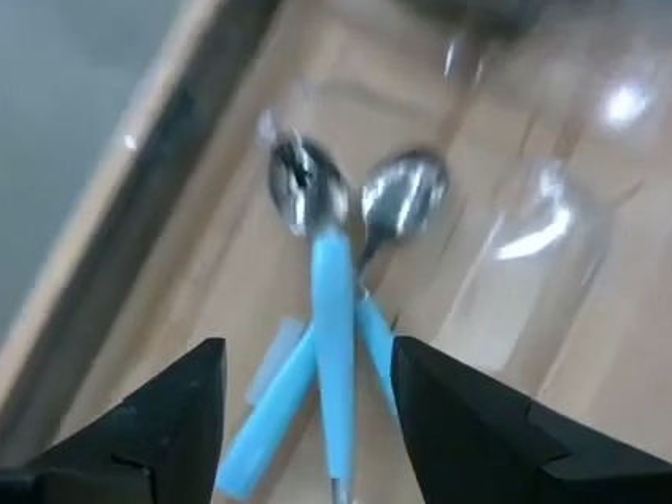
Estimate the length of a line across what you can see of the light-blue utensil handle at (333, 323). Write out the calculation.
Actual size ≈ 9.1 cm
Edges: (333, 228), (333, 477)
Apparent size = 477 - 228 = 249 px
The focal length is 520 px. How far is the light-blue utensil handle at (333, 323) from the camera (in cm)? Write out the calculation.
Depth = focal length * actual size / apparent size = 520 * 9.1 / 249 = 19.0 cm
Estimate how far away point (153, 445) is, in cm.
6.2
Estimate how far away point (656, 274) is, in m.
0.182
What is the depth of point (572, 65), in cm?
19.7
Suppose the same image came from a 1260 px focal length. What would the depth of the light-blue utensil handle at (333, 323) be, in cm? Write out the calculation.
Depth = focal length * actual size / apparent size = 1260 * 9.1 / 249 = 46.0 cm
